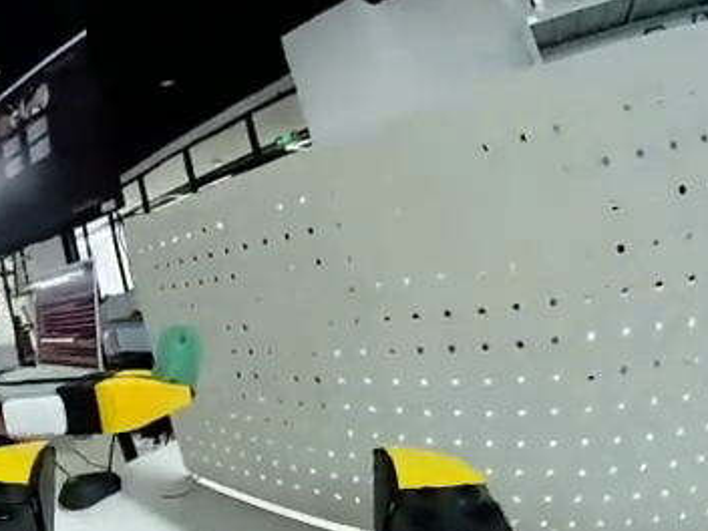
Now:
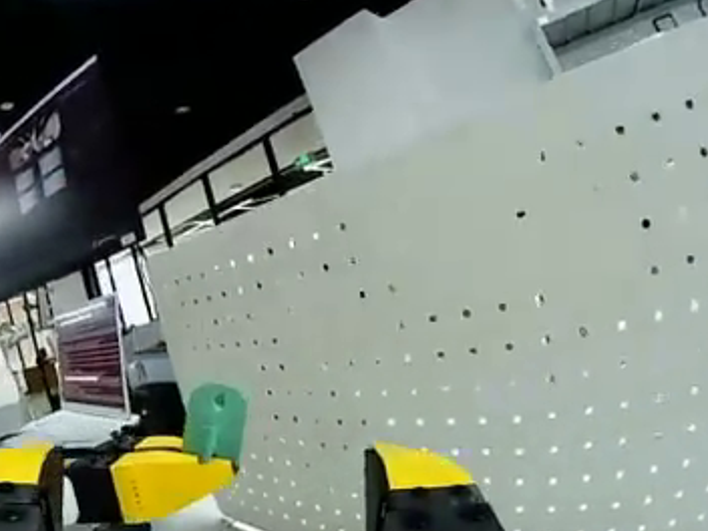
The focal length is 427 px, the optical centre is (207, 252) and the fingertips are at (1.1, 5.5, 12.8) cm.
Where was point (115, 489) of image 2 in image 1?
[97, 403]
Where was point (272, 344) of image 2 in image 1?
[244, 306]
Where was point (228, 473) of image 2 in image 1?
[185, 399]
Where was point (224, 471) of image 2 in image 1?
[182, 396]
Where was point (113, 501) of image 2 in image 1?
[95, 411]
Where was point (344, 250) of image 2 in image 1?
[319, 217]
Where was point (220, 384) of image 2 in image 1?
[184, 327]
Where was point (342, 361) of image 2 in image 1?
[315, 322]
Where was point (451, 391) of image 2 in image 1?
[422, 352]
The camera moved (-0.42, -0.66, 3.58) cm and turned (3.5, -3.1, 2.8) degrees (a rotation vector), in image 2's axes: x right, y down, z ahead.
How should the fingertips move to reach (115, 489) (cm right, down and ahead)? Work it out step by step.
Match in image 1: (97, 403)
Lens distortion: too large to triangulate
Depth ≈ 14.4 cm
Right of the camera ≈ -3.6 cm
Down from the camera ≈ 9.2 cm
Offset = (right, down, depth) - fingertips = (-3.6, 9.2, 14.4) - (1.1, 5.5, 12.8) = (-4.7, 3.7, 1.6) cm
Between the fingers? no
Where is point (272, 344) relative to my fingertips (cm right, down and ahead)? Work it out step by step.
Match in image 1: (244, 306)
Lens distortion: too large to triangulate
Depth ≈ 37.8 cm
Right of the camera ≈ 5.9 cm
Down from the camera ≈ 8.4 cm
Offset = (right, down, depth) - fingertips = (5.9, 8.4, 37.8) - (1.1, 5.5, 12.8) = (4.8, 2.9, 25.0) cm
Between the fingers? no
